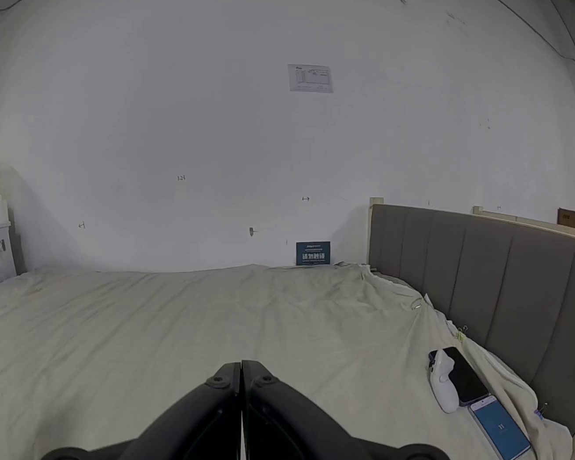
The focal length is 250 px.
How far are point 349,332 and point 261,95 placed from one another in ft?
3.64

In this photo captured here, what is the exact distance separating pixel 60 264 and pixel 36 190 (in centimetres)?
51.5

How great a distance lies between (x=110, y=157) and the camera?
1.06 metres

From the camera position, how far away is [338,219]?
125.7 cm

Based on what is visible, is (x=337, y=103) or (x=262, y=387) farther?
(x=337, y=103)

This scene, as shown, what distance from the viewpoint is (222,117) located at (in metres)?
1.12

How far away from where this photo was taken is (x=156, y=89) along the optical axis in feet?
3.46

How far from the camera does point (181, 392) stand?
356 mm

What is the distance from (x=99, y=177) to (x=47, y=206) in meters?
0.46

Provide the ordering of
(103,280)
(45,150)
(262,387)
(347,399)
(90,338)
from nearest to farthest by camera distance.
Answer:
(262,387) < (347,399) < (90,338) < (103,280) < (45,150)

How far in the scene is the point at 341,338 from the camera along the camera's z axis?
549 millimetres

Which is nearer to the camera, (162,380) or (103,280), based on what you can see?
(162,380)

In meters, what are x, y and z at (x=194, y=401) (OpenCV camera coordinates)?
(-0.028, 0.055, 0.063)

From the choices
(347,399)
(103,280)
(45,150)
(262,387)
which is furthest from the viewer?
(45,150)

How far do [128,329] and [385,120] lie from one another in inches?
57.29

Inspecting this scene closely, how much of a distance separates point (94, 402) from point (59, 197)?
1.35 metres

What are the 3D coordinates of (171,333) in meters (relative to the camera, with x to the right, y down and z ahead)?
(-0.290, 0.263, 0.548)

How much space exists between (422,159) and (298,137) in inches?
28.06

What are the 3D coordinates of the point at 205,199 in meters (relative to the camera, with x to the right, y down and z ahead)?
(-0.394, -0.152, 1.162)

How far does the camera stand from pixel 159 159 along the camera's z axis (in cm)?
110.6

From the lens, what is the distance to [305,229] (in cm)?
124.3

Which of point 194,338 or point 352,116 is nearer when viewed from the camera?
point 194,338

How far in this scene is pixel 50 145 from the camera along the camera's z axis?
981 millimetres
